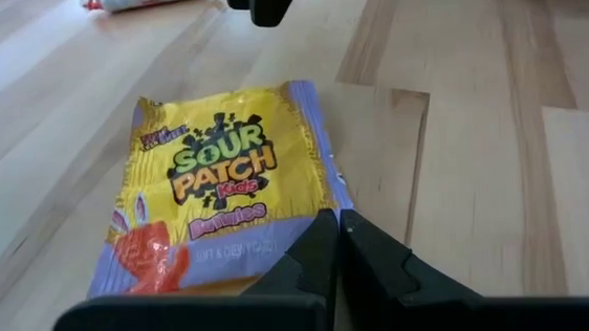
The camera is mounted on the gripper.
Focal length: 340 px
teleop here, will the yellow candy packet fit between the pads at 5 centimetres open? Return a boolean. false
depth from camera for the yellow candy packet
Round it. Say it as you would aloud. twelve centimetres
